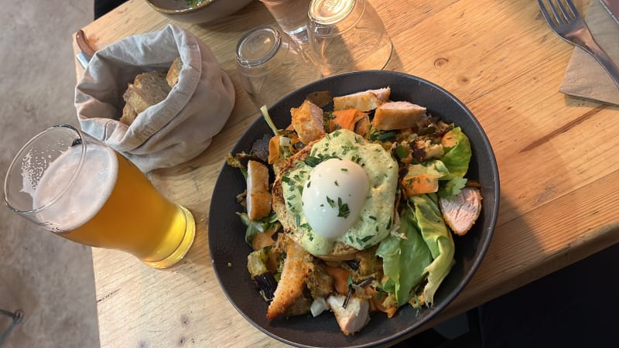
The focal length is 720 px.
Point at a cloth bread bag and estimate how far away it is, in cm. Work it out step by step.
Position in the image: (165, 117)
Edges: (75, 99), (233, 97)
Apparent span = √((233 - 75)² + (99 - 97)²) = 158 px
True span ≈ 15.1 cm
Depth = focal length · true span / apparent span = 720 · 15.1 / 158 = 68.8 cm
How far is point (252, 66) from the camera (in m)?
0.680
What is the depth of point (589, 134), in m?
0.579
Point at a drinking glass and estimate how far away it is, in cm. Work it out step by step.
Position in the image: (271, 65)
Edges: (238, 41), (301, 86)
Apparent span = √((301 - 238)² + (86 - 41)²) = 77 px
True span ≈ 7.4 cm
Depth = focal length · true span / apparent span = 720 · 7.4 / 77 = 69.2 cm
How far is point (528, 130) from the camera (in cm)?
59.6
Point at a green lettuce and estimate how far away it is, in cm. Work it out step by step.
Position in the image: (433, 242)
Edges: (427, 195), (431, 304)
Apparent span = √((431 - 427)² + (304 - 195)²) = 109 px
True span ≈ 8.1 cm
Depth = focal length · true span / apparent span = 720 · 8.1 / 109 = 53.5 cm
